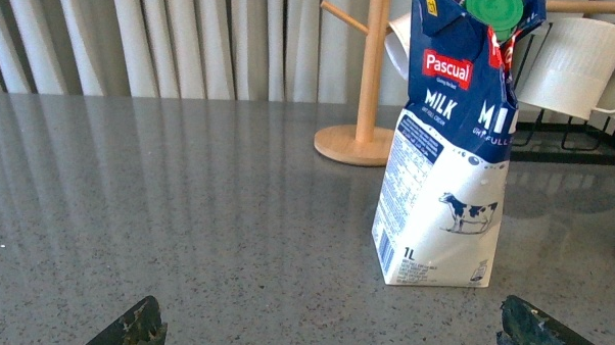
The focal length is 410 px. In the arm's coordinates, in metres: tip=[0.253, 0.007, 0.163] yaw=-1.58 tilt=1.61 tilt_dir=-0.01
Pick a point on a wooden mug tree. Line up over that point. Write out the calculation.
Wooden mug tree: pixel (362, 144)
Going straight down, the gripper lands: below the image
Gap right in the image ≈ 0.086 m
Gap up in the image ≈ 0.415 m
Image right, in the arm's axes = (cos(yaw), sin(yaw)) = (cos(-1.58), sin(-1.58)) = (-0.009, -1.000)
Image up, in the arm's axes = (-sin(yaw), cos(yaw)) = (1.000, -0.009)
Move = gap right × image right + gap up × image up = 0.086 × (-0.009, -1.000) + 0.415 × (1.000, -0.009) = (0.414, -0.090) m
Target = tip + move = (0.253, 0.007) + (0.414, -0.090) = (0.667, -0.083) m
Length of the move = √(0.414² + (-0.090)²) = 0.424 m
Lined up before the move (within 0.02 m)? 0.424 ≥ 0.02, so no
